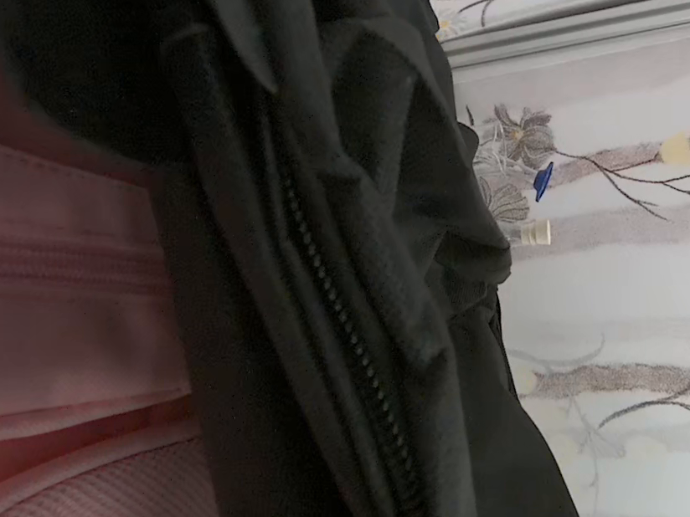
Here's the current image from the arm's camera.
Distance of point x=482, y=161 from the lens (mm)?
I'd say 740 millimetres.

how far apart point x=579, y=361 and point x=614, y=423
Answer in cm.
Around 8.1 centimetres, point to point.

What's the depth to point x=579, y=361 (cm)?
67.6 centimetres from the camera.

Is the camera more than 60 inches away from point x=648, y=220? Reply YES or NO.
NO

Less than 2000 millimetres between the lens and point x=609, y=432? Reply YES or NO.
YES

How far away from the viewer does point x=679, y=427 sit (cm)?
The depth is 62.0 centimetres.

